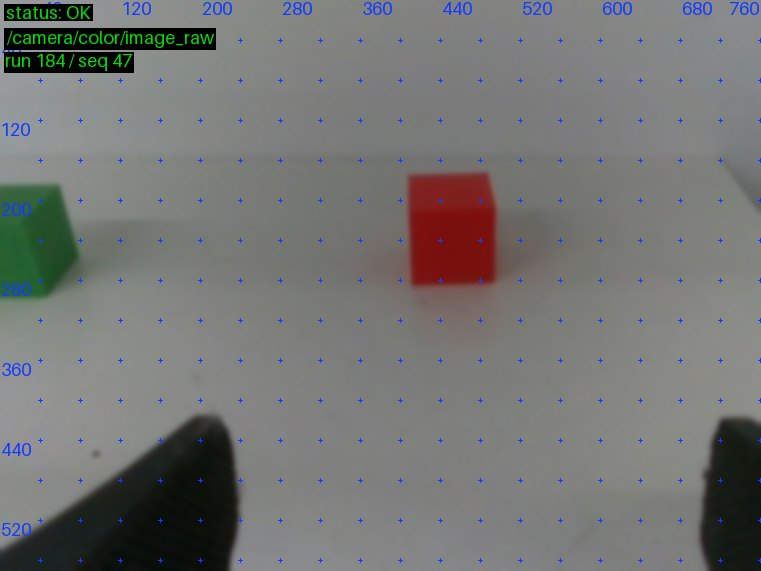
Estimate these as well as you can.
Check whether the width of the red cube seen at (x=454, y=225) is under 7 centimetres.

Yes

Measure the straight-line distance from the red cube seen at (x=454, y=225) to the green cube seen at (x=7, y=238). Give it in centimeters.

roughly 25.2 centimetres

